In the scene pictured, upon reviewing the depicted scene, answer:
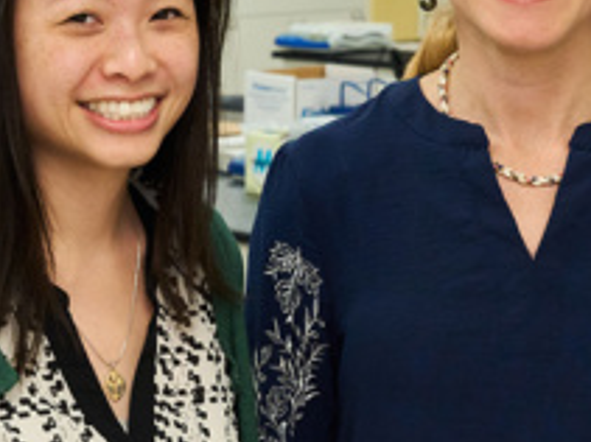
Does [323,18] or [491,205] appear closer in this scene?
[491,205]

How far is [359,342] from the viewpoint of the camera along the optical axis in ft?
6.09

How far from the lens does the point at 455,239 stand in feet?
6.14

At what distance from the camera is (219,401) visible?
6.12 feet

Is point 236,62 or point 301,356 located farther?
point 236,62

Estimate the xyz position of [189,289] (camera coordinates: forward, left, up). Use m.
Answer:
(1.90, 0.09, -0.06)

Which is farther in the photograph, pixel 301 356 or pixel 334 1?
pixel 334 1

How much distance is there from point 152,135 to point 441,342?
0.31m

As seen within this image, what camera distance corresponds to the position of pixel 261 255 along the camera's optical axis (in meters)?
1.97

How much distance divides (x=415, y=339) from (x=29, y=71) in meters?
0.40

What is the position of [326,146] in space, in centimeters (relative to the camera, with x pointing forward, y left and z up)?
(196, -3, 7)

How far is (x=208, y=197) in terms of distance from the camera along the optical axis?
1952 mm

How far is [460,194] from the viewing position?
1892 millimetres

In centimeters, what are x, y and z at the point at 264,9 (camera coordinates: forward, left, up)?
(968, 14, 97)

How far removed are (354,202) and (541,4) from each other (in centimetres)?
25

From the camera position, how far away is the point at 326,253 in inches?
75.5

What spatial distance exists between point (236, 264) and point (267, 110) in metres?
3.16

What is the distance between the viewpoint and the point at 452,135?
1.92 metres

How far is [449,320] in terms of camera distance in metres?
1.83

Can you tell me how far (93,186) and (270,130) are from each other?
3.12m

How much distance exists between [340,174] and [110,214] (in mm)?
211
